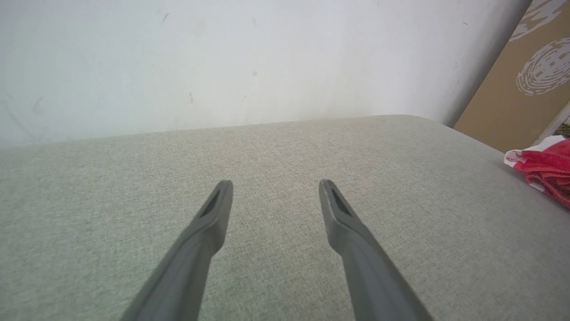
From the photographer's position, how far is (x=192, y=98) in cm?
42.5

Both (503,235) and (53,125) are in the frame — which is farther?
(53,125)

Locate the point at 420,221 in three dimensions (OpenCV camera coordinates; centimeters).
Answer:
(13.8, 5.2, 21.8)

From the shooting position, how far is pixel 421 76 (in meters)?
0.705

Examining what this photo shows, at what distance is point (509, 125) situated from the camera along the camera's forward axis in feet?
2.378

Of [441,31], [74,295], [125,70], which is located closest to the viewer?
[74,295]

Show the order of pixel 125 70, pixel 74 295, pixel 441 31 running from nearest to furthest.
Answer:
pixel 74 295 < pixel 125 70 < pixel 441 31

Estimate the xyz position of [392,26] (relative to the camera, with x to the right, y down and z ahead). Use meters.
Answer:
(0.274, -0.370, 0.543)

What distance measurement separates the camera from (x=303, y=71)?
503 mm

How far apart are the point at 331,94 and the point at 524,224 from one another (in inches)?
18.05

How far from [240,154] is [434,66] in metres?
0.779

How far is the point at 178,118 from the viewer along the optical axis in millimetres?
433

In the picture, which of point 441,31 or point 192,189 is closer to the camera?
point 192,189

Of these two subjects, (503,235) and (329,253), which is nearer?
(329,253)

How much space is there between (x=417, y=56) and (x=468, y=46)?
10.96 inches

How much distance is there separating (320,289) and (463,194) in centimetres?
24.6

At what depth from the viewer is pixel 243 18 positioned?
15.30 inches

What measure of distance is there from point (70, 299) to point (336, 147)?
30.8 cm

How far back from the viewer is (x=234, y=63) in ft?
1.394

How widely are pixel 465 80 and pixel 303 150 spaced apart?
0.939 m

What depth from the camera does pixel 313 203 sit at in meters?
0.215

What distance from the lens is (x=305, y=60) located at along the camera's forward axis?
49.1 cm

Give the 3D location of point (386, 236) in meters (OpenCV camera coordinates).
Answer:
(0.091, 0.059, 0.194)
